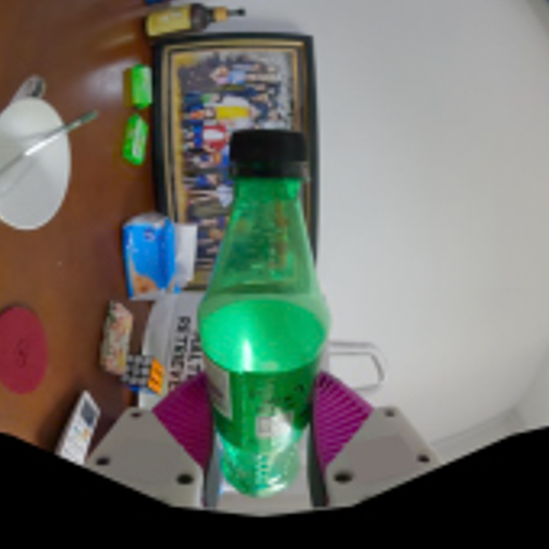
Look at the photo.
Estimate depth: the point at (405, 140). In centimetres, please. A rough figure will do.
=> Roughly 60 cm.
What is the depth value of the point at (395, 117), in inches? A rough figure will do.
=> Roughly 23 in.
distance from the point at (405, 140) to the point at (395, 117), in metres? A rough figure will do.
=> Roughly 0.06 m.
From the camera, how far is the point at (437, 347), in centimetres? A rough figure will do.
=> Roughly 86 cm.
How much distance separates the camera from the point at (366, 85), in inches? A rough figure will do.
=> Roughly 21 in.
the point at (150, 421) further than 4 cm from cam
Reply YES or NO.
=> YES.
